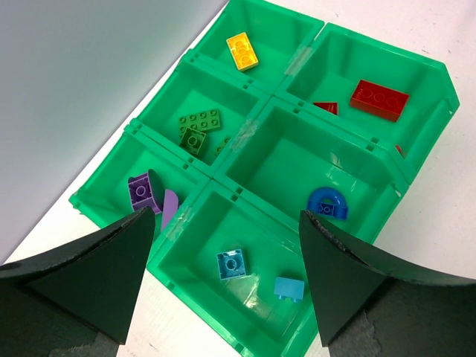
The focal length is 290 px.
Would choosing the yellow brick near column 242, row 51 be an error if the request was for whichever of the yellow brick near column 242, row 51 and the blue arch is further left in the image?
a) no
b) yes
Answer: a
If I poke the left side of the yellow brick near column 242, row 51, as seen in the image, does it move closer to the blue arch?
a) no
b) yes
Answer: b
